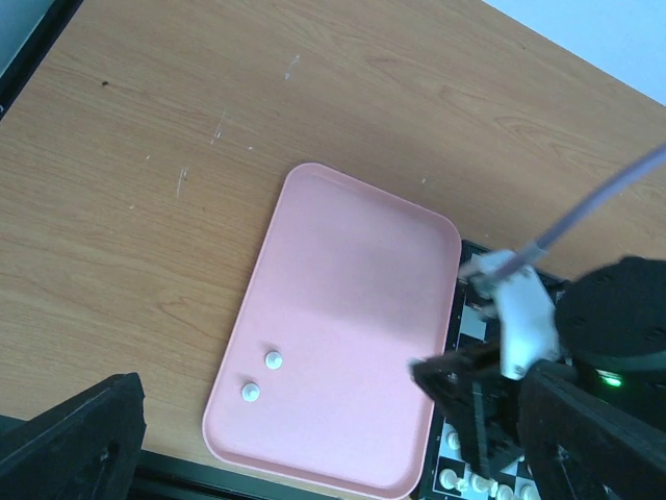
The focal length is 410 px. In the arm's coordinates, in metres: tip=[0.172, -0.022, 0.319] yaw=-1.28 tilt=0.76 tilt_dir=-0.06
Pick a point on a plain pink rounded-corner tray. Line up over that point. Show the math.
Plain pink rounded-corner tray: pixel (350, 292)
Spot straight below the gripper: (230, 373)
Error right in the picture ≈ 0.118 m
Error up in the picture ≈ 0.081 m
Picture right, in the arm's axes = (cos(yaw), sin(yaw)) = (cos(-1.28), sin(-1.28)) = (0.287, -0.958)
Picture up, in the arm's axes = (-sin(yaw), cos(yaw)) = (0.958, 0.287)
Move = error right · picture right + error up · picture up = 0.118 · (0.287, -0.958) + 0.081 · (0.958, 0.287) = (0.111, -0.090) m
Goal = tip + move = (0.172, -0.022) + (0.111, -0.090) = (0.283, -0.112) m
Length of the move = √(0.111² + (-0.090)²) = 0.143 m
Already lined up (within 0.02 m)? 0.143 ≥ 0.02, so no
